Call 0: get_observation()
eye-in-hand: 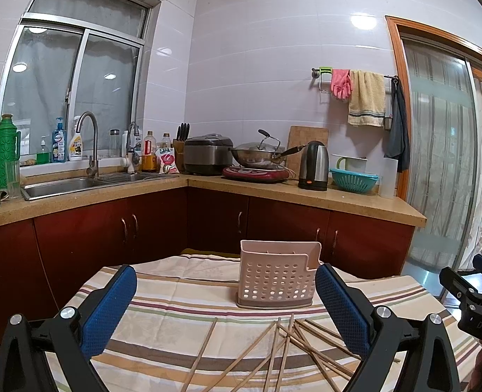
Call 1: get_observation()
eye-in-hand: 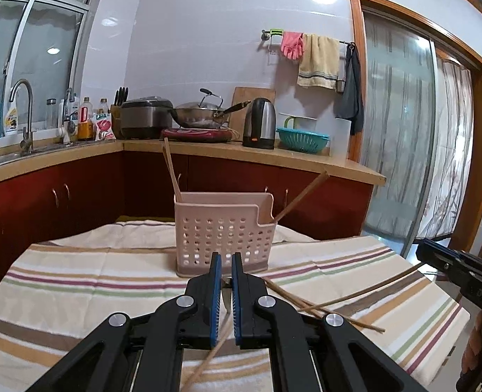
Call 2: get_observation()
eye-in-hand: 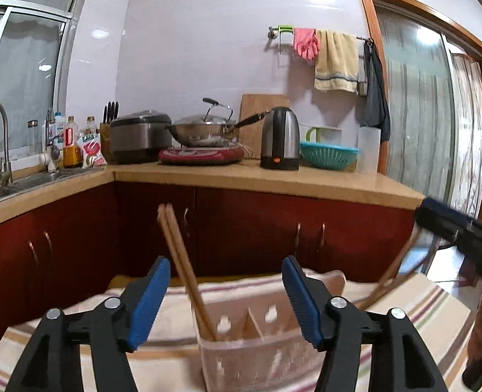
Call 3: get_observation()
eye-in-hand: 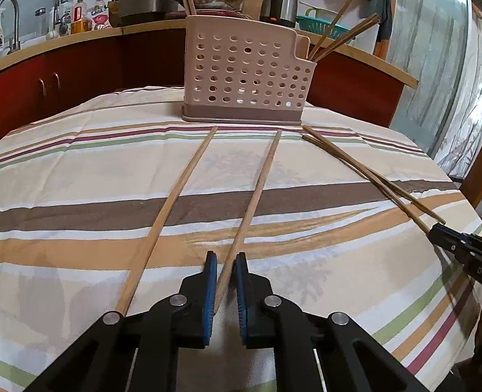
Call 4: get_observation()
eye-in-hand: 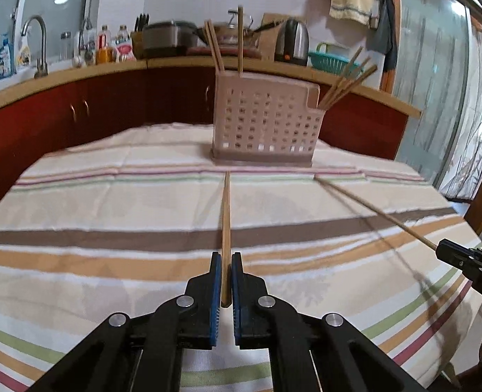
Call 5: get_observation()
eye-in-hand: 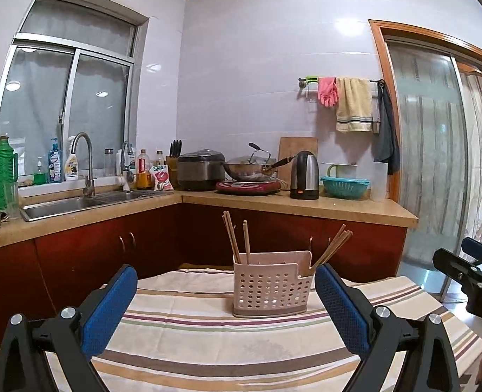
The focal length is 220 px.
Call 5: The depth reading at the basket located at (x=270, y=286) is 43.7 cm.
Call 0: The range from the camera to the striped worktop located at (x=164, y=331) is 33.9 cm.
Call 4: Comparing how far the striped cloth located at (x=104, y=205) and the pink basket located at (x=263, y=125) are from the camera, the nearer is the striped cloth.
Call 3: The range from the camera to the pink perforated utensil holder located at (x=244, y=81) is 25.5 cm.
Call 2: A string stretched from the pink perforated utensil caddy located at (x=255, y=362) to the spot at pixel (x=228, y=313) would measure 6.2 cm.
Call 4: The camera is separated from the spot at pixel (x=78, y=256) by 16.2 cm.
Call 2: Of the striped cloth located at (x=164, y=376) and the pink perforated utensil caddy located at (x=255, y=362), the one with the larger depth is the striped cloth.
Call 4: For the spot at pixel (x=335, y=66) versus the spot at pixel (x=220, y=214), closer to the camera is the spot at pixel (x=220, y=214).
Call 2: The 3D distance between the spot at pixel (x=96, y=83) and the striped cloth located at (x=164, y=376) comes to 157.5 cm.
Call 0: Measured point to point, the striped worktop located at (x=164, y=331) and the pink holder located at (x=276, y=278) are 25.3 cm apart.
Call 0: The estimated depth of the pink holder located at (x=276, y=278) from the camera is 42.3 cm.
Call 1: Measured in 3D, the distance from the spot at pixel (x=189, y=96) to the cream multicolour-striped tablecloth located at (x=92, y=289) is 134.5 cm.
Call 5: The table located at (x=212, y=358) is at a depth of 31.6 cm.
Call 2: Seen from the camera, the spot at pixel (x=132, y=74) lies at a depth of 120.3 cm.
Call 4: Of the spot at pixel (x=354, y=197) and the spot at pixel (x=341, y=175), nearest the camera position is the spot at pixel (x=354, y=197).
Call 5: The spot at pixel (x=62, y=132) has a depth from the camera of 99.0 cm.
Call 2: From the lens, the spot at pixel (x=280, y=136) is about 70.5 cm away.
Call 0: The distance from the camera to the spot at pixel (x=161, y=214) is 96.6 cm.
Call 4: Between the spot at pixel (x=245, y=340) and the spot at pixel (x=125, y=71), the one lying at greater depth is the spot at pixel (x=125, y=71).
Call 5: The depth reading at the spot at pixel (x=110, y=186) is 124.8 cm.
